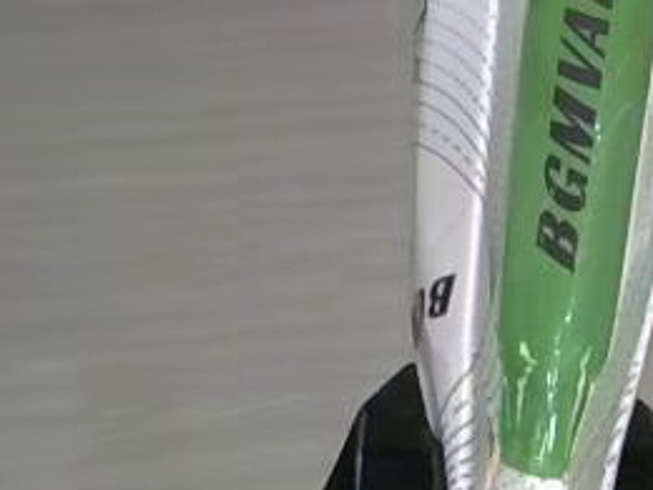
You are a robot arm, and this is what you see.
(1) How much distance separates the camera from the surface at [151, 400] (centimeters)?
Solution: The depth is 92.7 cm.
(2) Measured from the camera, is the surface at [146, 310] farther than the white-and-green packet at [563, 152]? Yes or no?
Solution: Yes.
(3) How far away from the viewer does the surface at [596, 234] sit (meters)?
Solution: Maybe 0.088 m.
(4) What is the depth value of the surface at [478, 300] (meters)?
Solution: About 0.087 m.
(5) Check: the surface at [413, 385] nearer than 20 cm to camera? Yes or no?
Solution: Yes.
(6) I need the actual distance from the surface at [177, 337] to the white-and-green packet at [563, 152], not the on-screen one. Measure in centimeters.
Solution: ~89.7 cm
